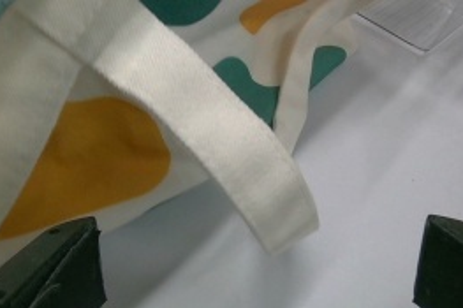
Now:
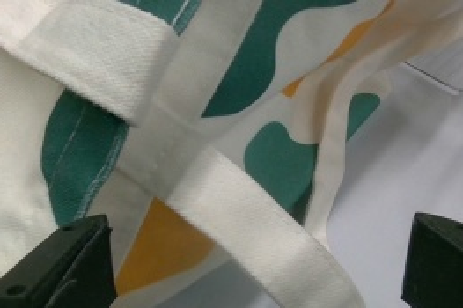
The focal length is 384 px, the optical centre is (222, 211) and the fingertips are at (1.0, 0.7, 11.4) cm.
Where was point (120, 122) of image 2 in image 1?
out of view
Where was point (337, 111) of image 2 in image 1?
[300, 55]
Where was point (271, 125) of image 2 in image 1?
[231, 61]
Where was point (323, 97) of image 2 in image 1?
[287, 44]
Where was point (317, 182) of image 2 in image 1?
[279, 122]
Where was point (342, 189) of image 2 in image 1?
[304, 133]
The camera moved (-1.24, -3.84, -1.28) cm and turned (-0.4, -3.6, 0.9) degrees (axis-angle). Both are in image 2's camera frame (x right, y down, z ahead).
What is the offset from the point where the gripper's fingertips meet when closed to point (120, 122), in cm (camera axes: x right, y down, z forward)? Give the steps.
Match in image 1: out of view, so can't triangulate
Estimated depth: about 10.4 cm
Right of the camera = (x - centre x) * depth / focal length = (120 - 222) * 10.4 / 384 = -2.8 cm
Down from the camera = (y - centre y) * depth / focal length = (122 - 211) * 10.4 / 384 = -2.4 cm
From the fingertips = (right, down, depth) - fingertips = (-2.8, -2.4, 10.4) - (1.0, 0.7, 11.4) = (-3.8, -3.1, -1.0) cm
Would closing now pinch that exact spot? no
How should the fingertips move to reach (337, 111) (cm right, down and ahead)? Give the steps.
Match in image 1: (300, 55)
Lens distortion: small
With the camera's turn undone = (300, 55) rotated by (0.4, 3.6, -0.9) degrees = (323, 48)
Disparity in y = 48 - 111 = -63 px
Pixels from centre = 48 - 211 = -163 px
Depth = (focal length * move down - pixels from centre * move ahead) / disparity = (384 * (-3.84) - (-163) * (-1.28)) / (-63) = (-1474.56 - 208.64) / (-63) = -1683.2 / (-63) = 26.7 cm
Right of the camera = (x - centre x) * depth / focal length = (337 - 222) * 26.7 / 384 = 8.0 cm
Down from the camera = (y - centre y) * depth / focal length = (111 - 211) * 26.7 / 384 = -7.0 cm
From the fingertips = (right, down, depth) - fingertips = (8.0, -7.0, 26.7) - (1.0, 0.7, 11.4) = (7.0, -7.7, 15.3) cm
Would closing now pinch that exact spot? no
